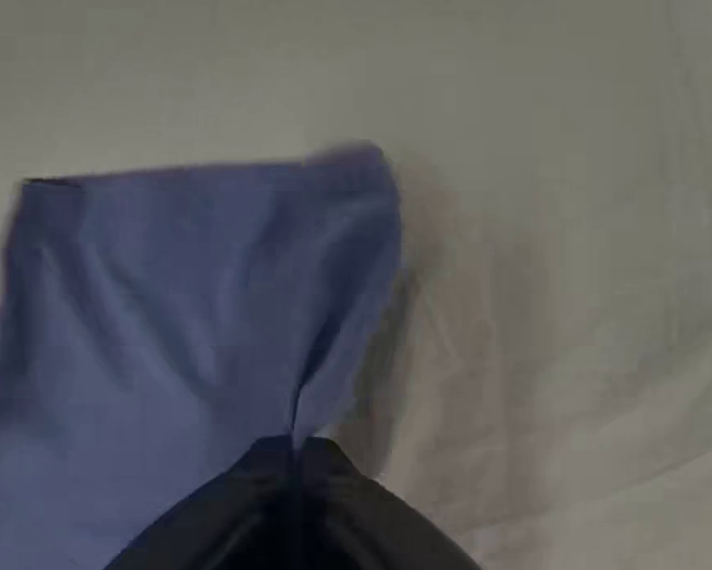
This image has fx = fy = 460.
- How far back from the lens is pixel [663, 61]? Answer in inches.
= 9.5
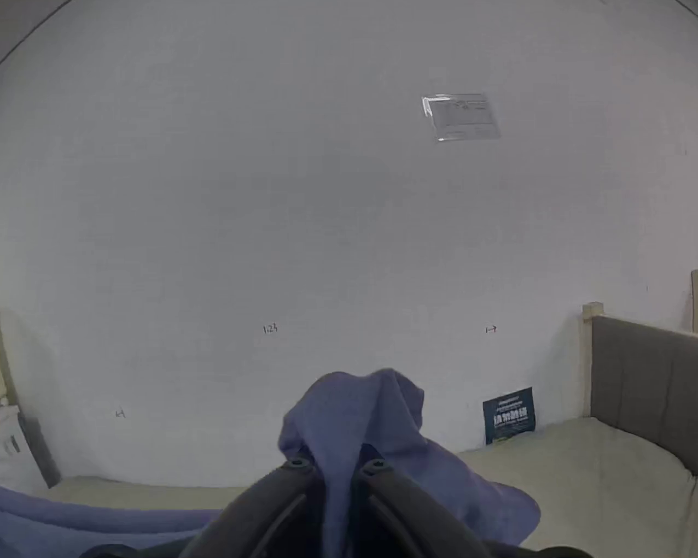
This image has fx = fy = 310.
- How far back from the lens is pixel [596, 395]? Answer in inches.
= 27.2
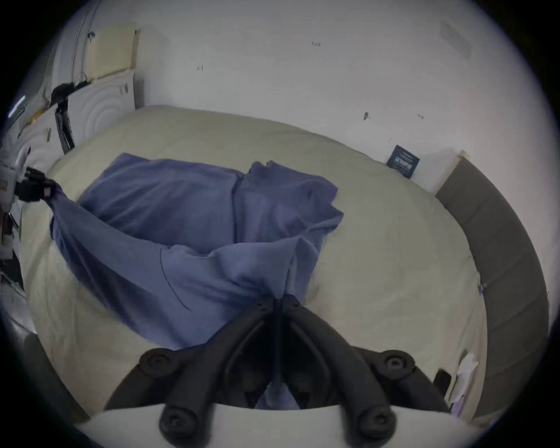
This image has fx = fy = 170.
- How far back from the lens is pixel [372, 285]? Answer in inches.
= 9.3
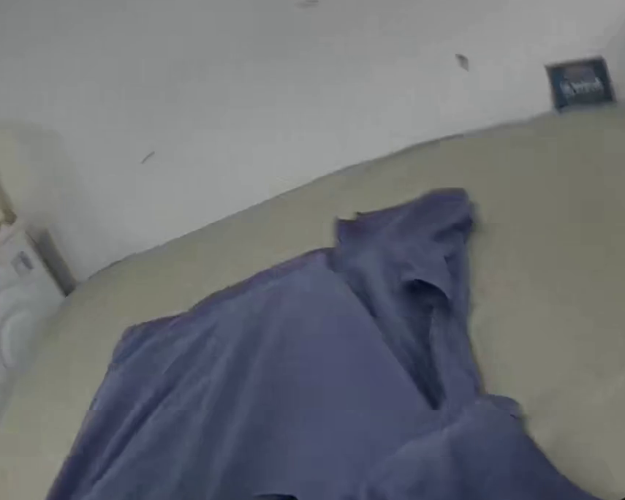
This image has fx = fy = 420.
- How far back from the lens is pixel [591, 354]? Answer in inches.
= 10.0
